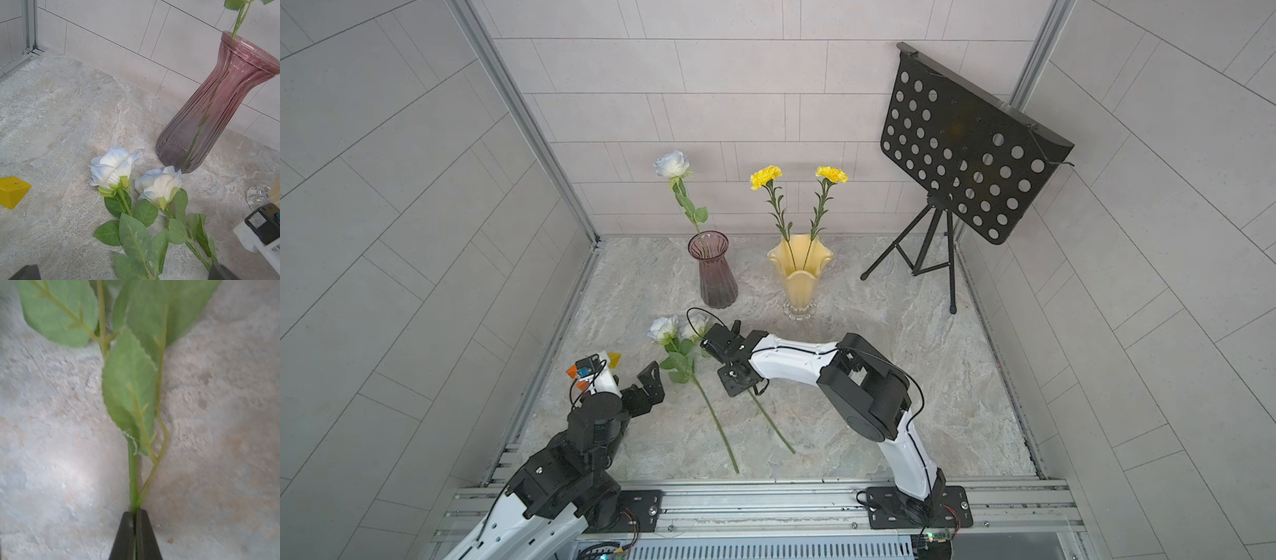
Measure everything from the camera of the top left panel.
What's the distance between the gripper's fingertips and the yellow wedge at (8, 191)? approx 175 millimetres
